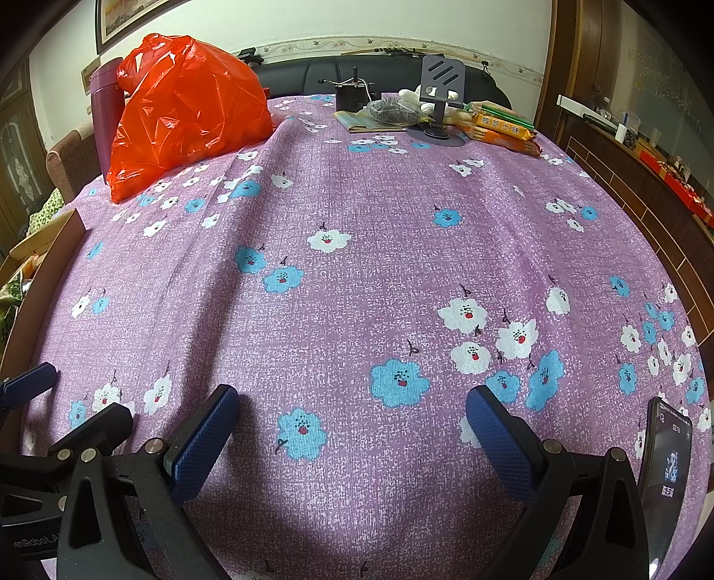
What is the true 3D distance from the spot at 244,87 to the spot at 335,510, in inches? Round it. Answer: Best guess: 16in.
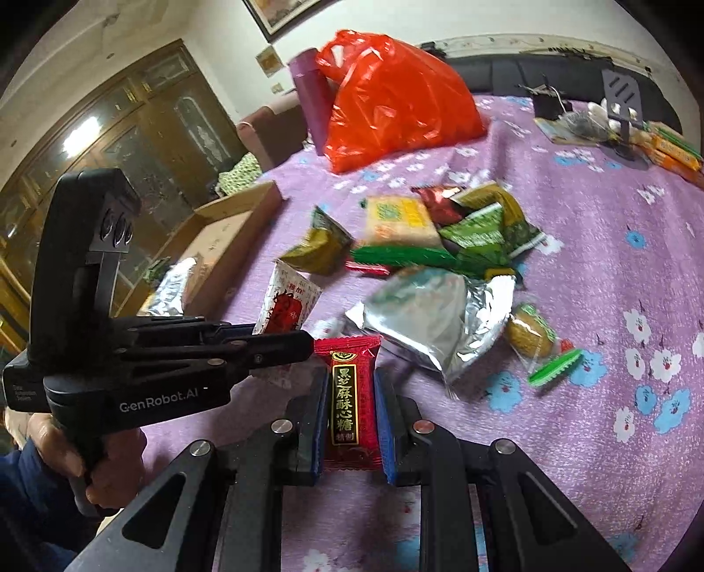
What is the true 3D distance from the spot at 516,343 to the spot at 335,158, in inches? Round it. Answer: Best guess: 14in.
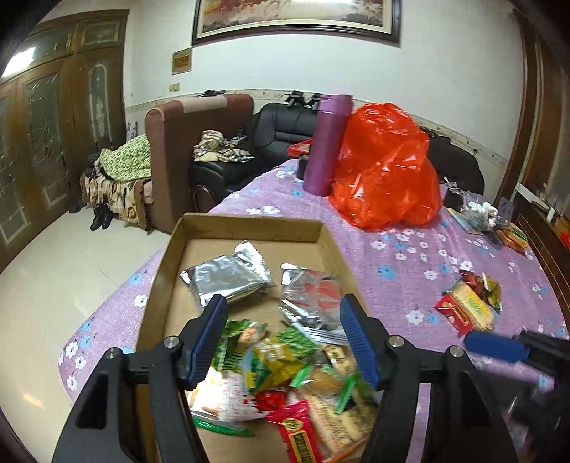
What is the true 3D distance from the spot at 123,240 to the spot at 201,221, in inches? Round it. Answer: Best guess: 63in.
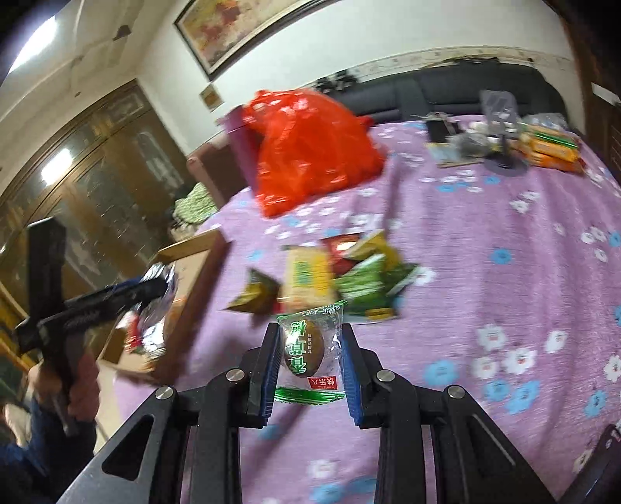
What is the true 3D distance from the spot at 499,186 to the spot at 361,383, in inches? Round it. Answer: Best guess: 13in.
